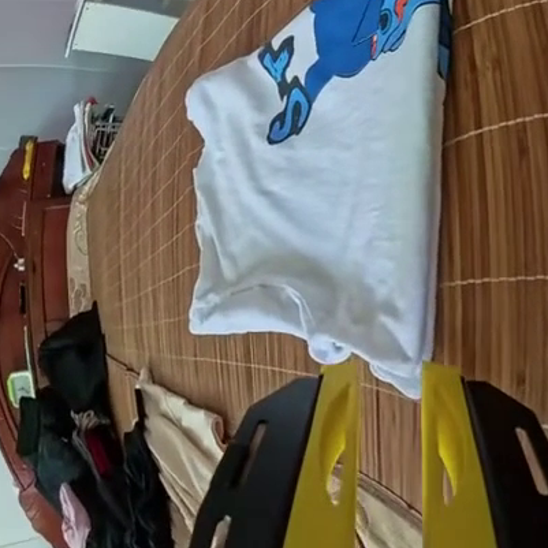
Using depth, how far is the spot at pixel [110, 518] from the spot at pixel [152, 354]? Answer in a sentence. -> A string stretched from the spot at pixel [110, 518] to the spot at pixel [152, 354] would measure 1.169 metres.
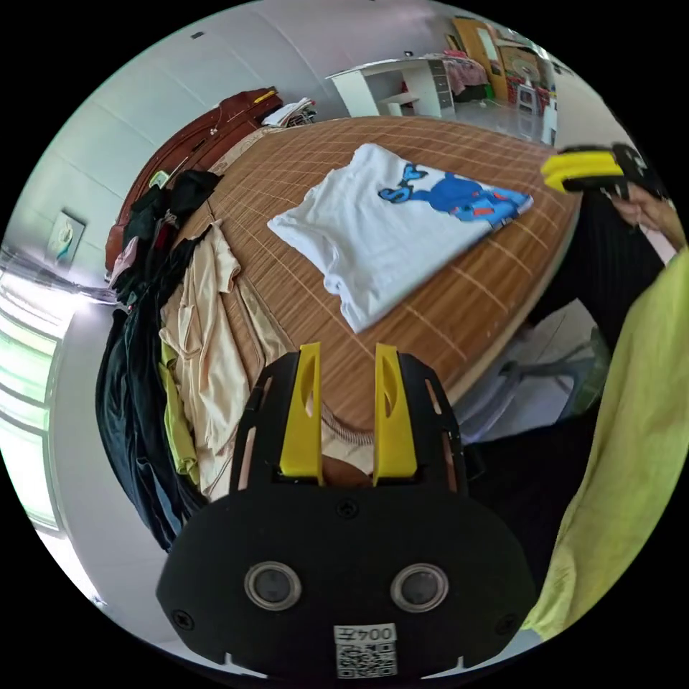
Using depth, how far is the spot at pixel [316, 225] from the spot at pixel [222, 485]? Answer in a sentence. -> A string stretched from the spot at pixel [316, 225] to the spot at pixel [222, 485] would measure 0.708 metres.
